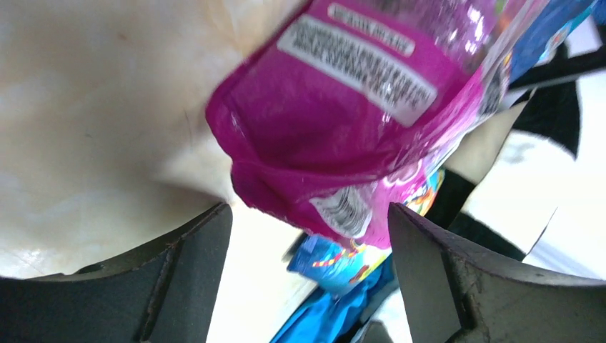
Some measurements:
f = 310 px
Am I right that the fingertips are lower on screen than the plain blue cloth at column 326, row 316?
No.

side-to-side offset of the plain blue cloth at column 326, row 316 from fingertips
Right: 1.1 in.

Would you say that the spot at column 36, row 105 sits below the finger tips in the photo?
No.

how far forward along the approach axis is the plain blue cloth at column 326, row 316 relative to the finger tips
1.9 in.

